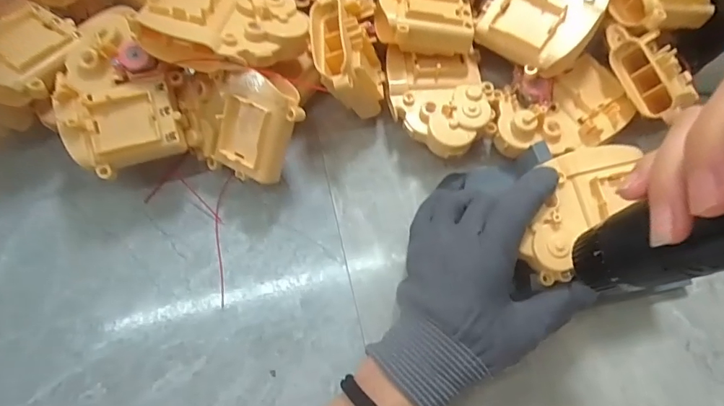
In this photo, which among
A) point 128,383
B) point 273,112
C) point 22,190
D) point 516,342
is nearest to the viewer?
point 516,342

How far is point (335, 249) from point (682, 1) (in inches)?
11.34

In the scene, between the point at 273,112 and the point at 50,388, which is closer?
the point at 273,112

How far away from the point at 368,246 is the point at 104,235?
190mm

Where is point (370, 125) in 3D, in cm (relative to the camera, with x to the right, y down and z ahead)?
(0.7, -6.0, 34.8)

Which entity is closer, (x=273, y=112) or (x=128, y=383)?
(x=273, y=112)

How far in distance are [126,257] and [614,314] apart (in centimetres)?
33.9

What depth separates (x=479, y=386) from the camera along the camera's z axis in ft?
0.975

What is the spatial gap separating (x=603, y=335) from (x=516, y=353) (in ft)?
0.282

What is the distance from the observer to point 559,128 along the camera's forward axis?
30.6 centimetres

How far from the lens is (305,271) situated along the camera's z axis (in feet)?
1.057

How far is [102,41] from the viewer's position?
29.4cm

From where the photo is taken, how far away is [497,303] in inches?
9.89

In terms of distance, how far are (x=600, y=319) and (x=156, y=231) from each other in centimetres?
31.6

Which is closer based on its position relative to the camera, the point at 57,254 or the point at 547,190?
the point at 547,190

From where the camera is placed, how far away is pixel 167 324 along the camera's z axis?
318 mm

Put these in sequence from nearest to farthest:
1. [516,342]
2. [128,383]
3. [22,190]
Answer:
[516,342] → [128,383] → [22,190]

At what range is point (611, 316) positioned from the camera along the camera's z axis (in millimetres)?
304

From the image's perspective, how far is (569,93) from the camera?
0.317 metres

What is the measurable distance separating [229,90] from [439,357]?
0.209 m

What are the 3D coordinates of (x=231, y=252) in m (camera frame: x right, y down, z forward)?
(-0.092, 0.035, 0.328)

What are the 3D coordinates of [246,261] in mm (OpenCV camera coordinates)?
(-80, 41, 324)

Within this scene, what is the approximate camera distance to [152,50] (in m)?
0.288
